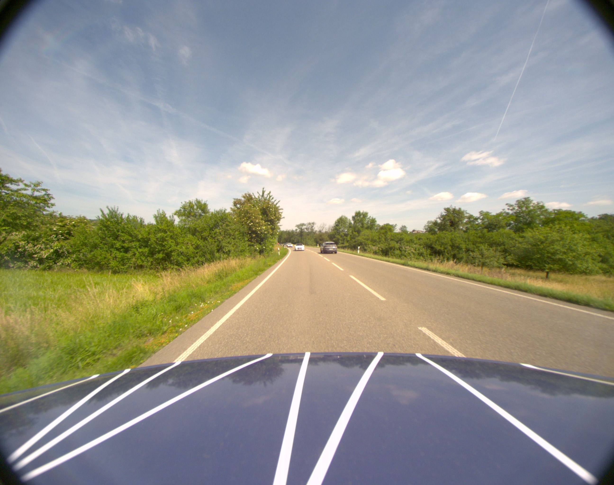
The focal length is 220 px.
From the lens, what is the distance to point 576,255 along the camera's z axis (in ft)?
61.1

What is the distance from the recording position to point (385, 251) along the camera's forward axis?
34.8 metres

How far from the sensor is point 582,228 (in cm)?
3382

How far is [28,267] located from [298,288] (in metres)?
17.0

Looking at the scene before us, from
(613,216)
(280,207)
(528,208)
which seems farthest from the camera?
(613,216)

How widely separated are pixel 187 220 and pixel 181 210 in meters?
0.95

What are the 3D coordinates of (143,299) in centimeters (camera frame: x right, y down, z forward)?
(-466, 154, 609)

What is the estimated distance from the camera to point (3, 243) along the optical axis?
13.3 m

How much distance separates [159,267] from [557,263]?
107ft

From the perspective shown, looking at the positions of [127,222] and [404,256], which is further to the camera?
[404,256]

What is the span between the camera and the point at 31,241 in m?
12.7

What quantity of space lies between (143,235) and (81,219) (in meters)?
11.5

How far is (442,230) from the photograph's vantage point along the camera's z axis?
38.2 m

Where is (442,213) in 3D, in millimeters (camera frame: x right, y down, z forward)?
(25992, -6166, 41804)

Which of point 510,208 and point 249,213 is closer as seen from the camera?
point 249,213

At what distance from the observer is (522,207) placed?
3904cm

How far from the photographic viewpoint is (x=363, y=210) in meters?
56.0

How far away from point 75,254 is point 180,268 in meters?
6.31

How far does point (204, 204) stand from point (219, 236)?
420 centimetres

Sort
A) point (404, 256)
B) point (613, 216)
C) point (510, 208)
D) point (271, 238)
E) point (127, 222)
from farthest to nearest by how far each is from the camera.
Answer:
point (613, 216) > point (510, 208) > point (404, 256) > point (271, 238) > point (127, 222)

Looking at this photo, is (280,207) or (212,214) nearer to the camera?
(212,214)

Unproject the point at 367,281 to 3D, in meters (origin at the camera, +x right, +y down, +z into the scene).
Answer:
(2.39, 1.49, 8.73)

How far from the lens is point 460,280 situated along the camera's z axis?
344 inches
